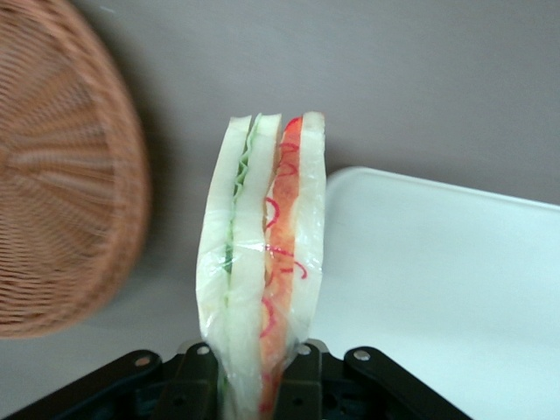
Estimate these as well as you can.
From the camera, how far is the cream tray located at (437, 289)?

29.7 cm

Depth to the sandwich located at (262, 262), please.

11.7 cm

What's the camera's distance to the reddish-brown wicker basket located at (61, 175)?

27.7 cm

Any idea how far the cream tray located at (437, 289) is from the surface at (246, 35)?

26.1 cm

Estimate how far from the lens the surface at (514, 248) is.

28.1 cm

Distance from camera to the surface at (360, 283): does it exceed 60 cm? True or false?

False

